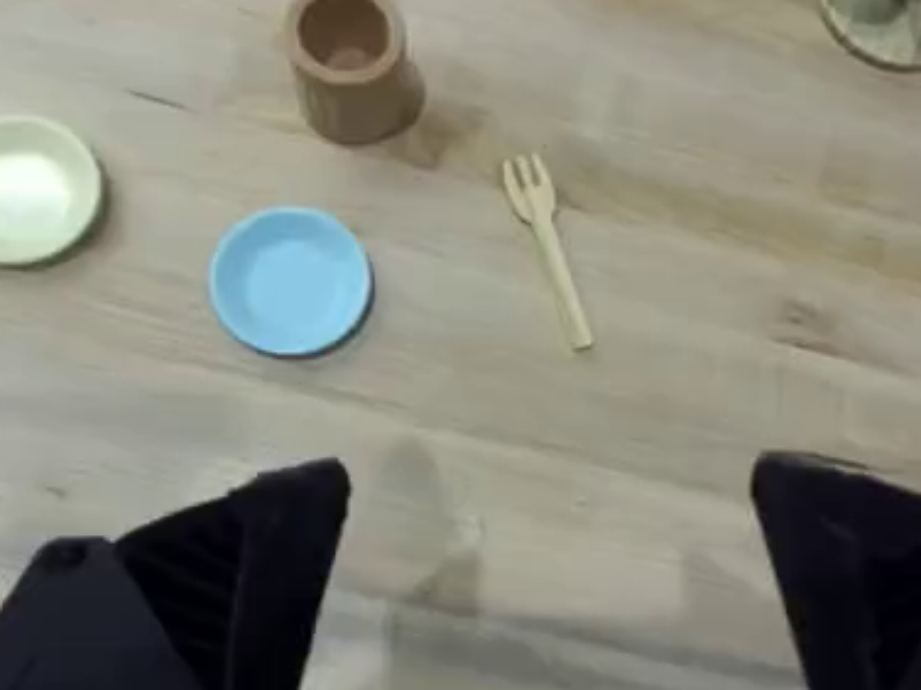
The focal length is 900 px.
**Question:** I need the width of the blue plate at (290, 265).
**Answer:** 78mm

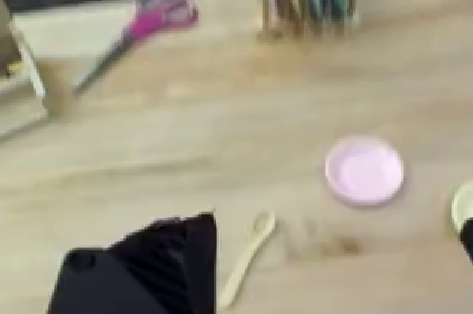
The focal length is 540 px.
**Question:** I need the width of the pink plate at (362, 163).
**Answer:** 79mm

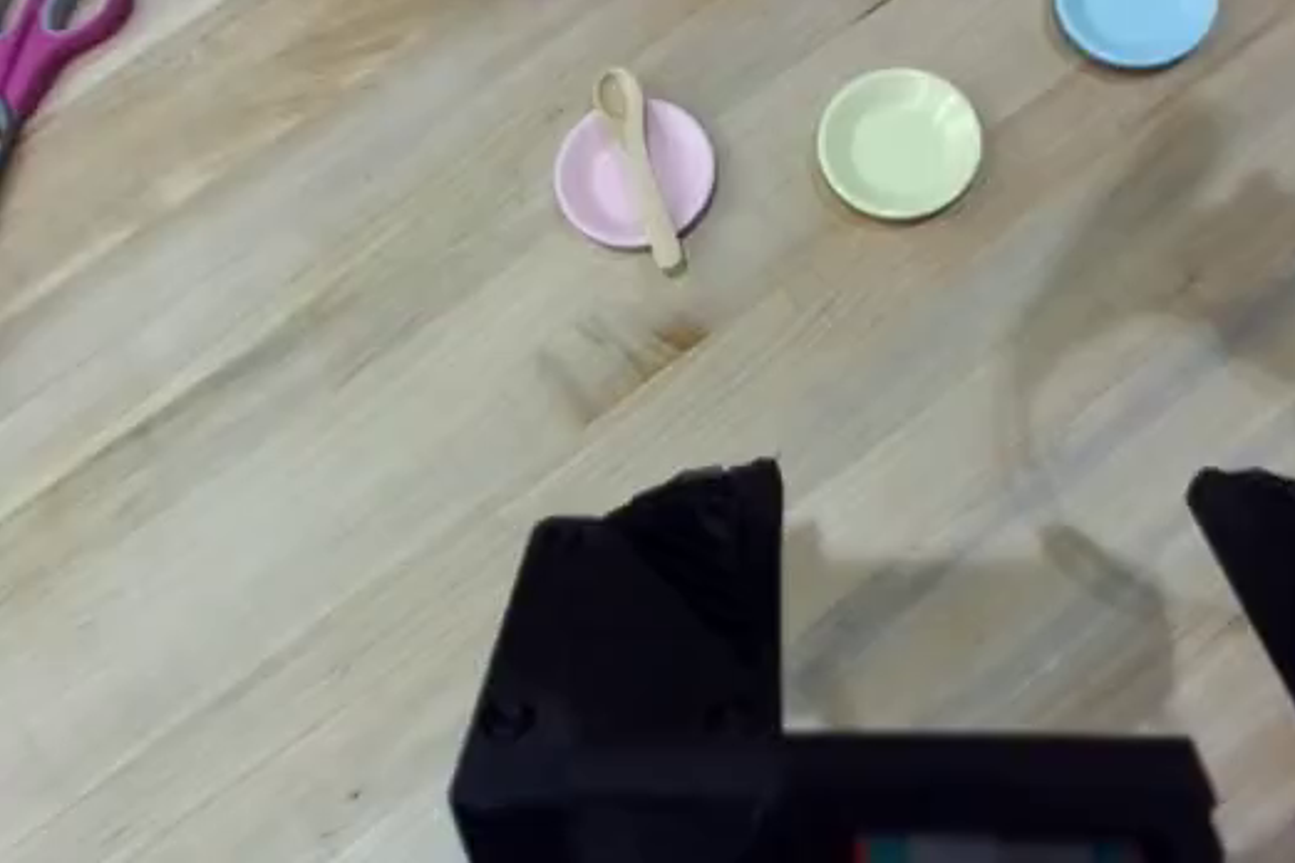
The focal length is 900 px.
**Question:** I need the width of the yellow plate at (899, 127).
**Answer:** 79mm

